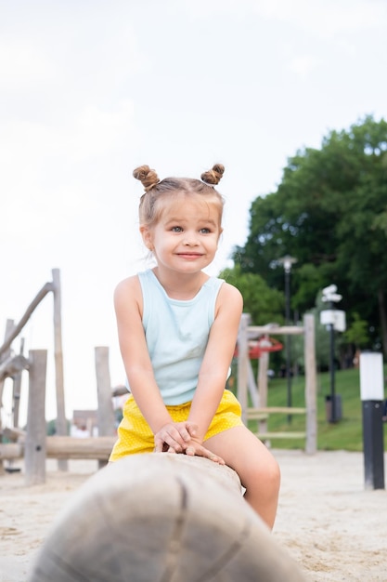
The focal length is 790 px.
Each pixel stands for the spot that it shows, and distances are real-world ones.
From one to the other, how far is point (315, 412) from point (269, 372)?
2375cm

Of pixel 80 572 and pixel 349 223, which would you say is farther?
pixel 349 223

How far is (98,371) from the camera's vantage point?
9359 mm

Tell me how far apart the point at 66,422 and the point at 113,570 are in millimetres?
9796

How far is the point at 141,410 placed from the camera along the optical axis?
2.48m

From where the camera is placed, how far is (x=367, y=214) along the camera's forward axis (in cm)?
3444

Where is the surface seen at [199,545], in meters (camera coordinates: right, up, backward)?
(0.01, -0.42, -1.29)

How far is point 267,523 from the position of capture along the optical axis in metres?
2.37

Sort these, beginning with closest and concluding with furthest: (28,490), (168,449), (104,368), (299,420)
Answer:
(168,449)
(28,490)
(104,368)
(299,420)

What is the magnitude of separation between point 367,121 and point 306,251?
721 cm

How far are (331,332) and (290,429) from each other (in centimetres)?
280

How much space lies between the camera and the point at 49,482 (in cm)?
844

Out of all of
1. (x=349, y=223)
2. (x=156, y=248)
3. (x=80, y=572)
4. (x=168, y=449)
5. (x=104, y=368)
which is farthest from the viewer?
(x=349, y=223)

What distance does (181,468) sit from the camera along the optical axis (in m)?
1.35

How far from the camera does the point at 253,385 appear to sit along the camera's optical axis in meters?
16.8

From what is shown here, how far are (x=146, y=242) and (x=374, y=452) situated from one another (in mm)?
5113

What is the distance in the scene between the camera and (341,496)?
7.13 m

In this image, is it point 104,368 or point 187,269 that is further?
point 104,368

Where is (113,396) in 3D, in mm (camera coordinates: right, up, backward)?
(-974, -1286, -9594)

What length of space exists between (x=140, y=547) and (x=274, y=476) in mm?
1104

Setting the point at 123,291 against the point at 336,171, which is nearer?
the point at 123,291

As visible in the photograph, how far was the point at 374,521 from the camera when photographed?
207 inches

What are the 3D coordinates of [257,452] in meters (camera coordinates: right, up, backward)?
(0.19, -0.48, -2.36)
